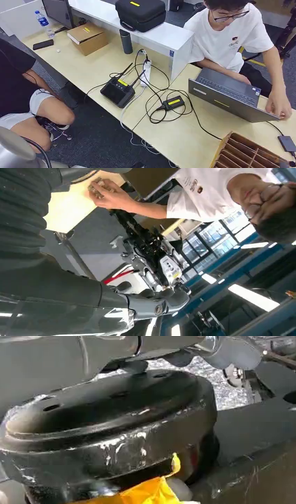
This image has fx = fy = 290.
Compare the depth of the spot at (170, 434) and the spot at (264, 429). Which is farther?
The spot at (264, 429).
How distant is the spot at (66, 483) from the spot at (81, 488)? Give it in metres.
0.007 m.
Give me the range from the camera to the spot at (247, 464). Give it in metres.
0.150 m.
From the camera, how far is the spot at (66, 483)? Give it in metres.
0.123 m.
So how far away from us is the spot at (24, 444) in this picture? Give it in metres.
0.128 m.
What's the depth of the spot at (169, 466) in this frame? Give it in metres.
0.132 m.
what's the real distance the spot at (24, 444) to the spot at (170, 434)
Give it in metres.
0.061 m.
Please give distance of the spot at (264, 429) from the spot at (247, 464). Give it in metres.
0.046 m.
